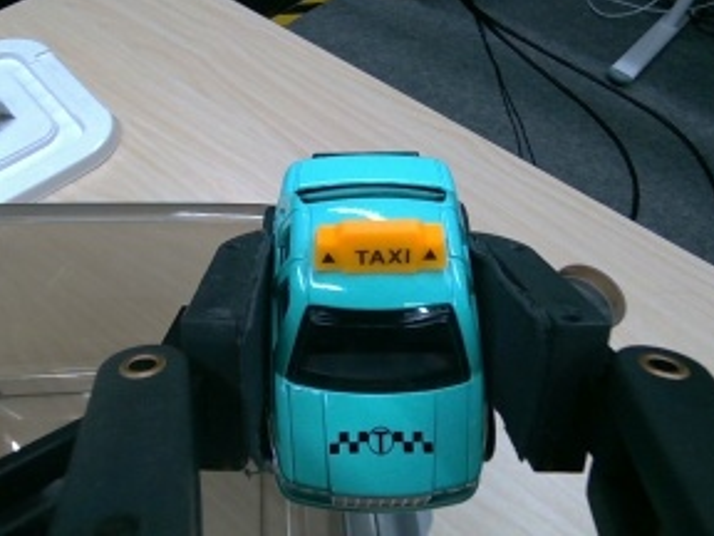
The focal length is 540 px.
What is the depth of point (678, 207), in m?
1.302
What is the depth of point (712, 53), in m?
1.682
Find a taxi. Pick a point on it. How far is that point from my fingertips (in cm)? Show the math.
Where the fingertips would meet: at (366, 269), depth ≈ 11.2 cm
Taxi: at (378, 343), depth ≈ 8.4 cm
Ahead = object depth − fingertip depth = 8.4 − 11.2 = -2.8 cm
Right of the fingertips ≈ 0.0 cm
Down from the fingertips ≈ 1.0 cm
Distance = √(ahead² + right² + down²) = √((-2.8)² + 0.0² + 1.0²) = 3.0 cm
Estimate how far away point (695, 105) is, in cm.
152.5
